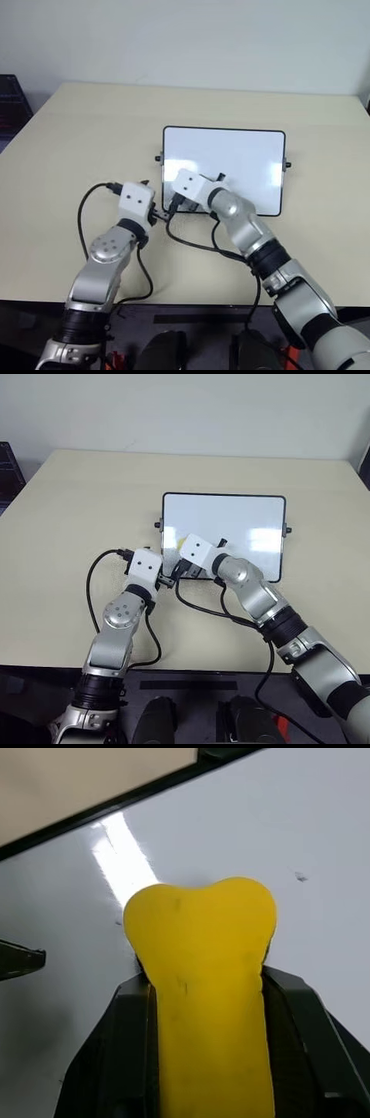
> What's the camera's distance to the eraser seen at <202, 969>? Roughly is fine.
9 centimetres
> What's the camera's distance to the point at <100, 1076>? Roughly is fine.
7 centimetres
> What's the camera's distance to the point at <56, 865>? Roughly is fine.
11 centimetres
> What's the camera's distance to the point at <270, 1039>? Roughly is fine.
9 centimetres
> What's the camera's distance to the point at <210, 978>? Roughly is fine.
9 centimetres
